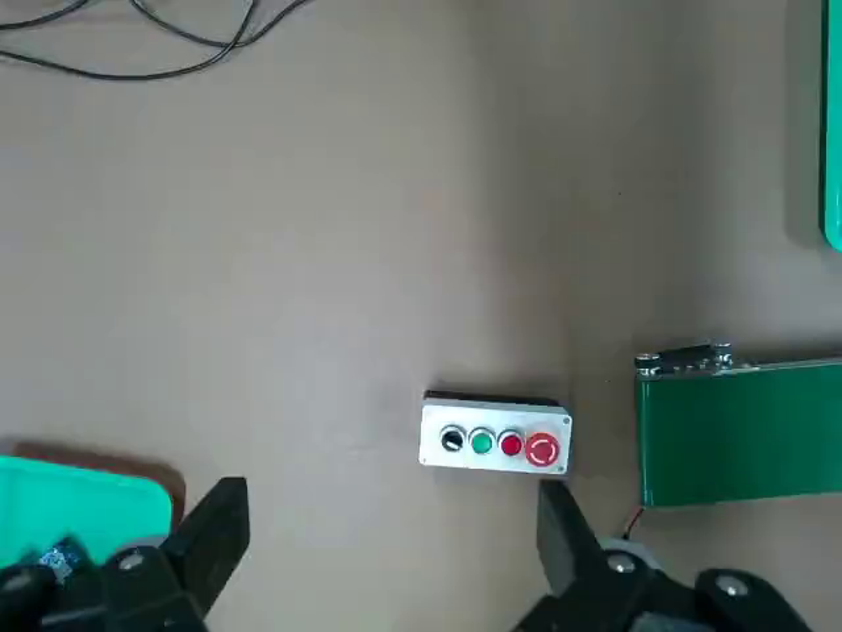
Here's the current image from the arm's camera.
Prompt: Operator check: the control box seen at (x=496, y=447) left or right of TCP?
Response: right

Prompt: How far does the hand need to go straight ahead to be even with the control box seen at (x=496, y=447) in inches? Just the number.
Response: 16.0

